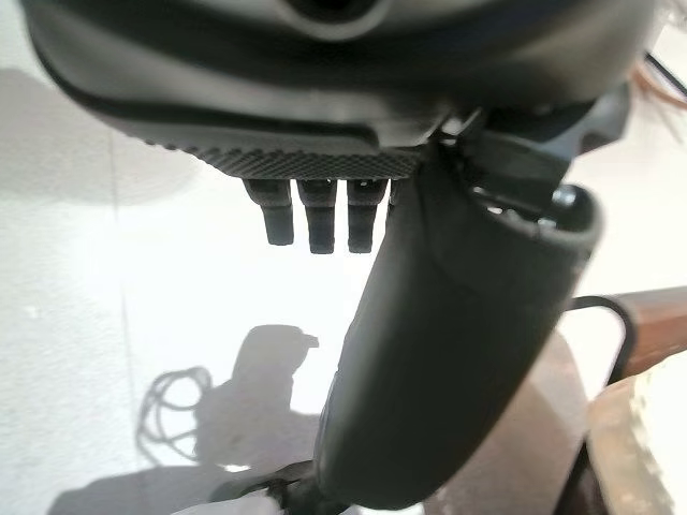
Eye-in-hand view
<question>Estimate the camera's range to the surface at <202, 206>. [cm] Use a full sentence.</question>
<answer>From where the picture was taken, the surface at <202, 206> is about 59.5 centimeters away.</answer>
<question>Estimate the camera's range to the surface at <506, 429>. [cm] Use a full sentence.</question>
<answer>From where the picture was taken, the surface at <506, 429> is about 54.3 centimeters away.</answer>
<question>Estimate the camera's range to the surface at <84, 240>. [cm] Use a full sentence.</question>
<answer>From where the picture was taken, the surface at <84, 240> is about 52.8 centimeters away.</answer>
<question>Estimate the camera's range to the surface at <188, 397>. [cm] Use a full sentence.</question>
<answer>From where the picture was taken, the surface at <188, 397> is about 46.7 centimeters away.</answer>
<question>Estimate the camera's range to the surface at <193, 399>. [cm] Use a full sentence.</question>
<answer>From where the picture was taken, the surface at <193, 399> is about 46.7 centimeters away.</answer>
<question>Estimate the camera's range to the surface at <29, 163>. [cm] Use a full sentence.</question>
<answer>From where the picture was taken, the surface at <29, 163> is about 56.3 centimeters away.</answer>
